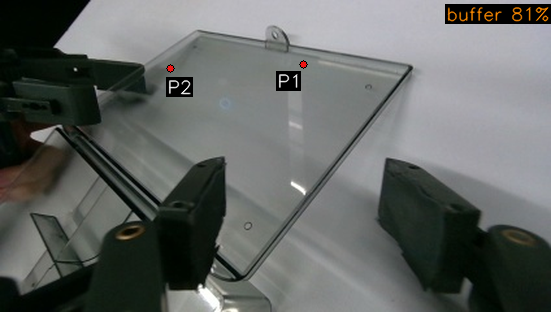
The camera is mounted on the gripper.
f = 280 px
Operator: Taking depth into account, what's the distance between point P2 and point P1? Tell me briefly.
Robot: Somewhere around 12.7 centimeters.
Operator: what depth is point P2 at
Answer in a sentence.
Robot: It's about 24.0 centimeters away.
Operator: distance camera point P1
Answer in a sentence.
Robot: It's roughly 17.3 centimeters from the lens.
